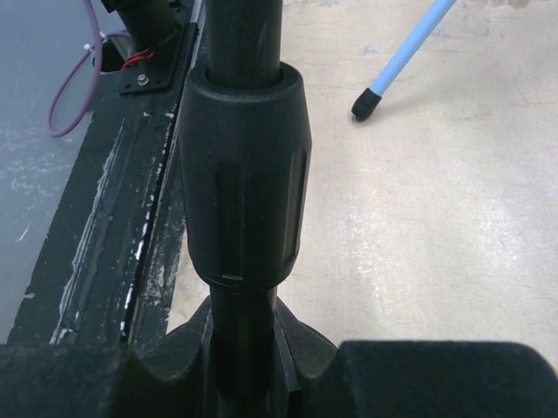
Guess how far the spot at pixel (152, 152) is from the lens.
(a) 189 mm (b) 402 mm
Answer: b
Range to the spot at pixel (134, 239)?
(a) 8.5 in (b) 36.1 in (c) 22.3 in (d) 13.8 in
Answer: d
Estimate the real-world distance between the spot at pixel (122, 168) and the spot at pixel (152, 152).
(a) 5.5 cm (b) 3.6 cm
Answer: b
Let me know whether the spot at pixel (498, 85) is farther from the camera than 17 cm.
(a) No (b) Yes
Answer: b
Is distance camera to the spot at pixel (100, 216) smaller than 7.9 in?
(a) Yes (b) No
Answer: b
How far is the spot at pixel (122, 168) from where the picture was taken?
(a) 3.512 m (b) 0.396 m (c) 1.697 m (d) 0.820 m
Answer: b
